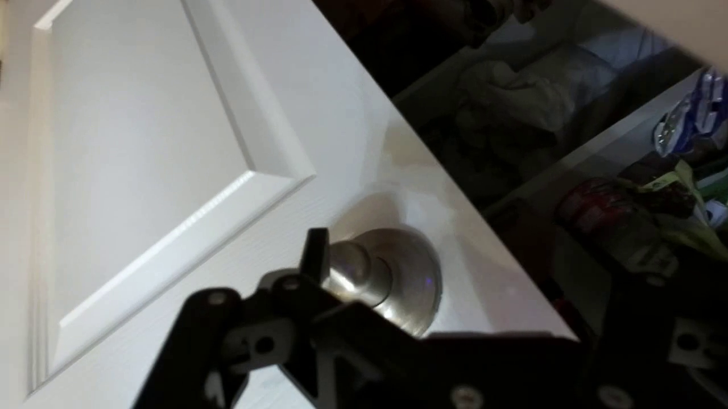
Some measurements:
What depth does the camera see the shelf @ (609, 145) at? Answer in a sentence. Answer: The depth is 54.1 cm.
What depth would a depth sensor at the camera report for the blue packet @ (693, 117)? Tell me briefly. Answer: About 51.7 cm from the camera.
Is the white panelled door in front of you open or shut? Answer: The door is open.
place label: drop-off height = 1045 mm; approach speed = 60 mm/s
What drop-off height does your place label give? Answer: The label gives a drop-off height of 1045 mm.
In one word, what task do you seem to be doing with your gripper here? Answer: Opening
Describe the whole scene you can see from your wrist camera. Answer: A white panelled door with a round metal knob fills much of the view, and your black gripper is at the knob. Beyond the door's edge is a dark space with white shelves holding crumpled pale material, packets and other items.
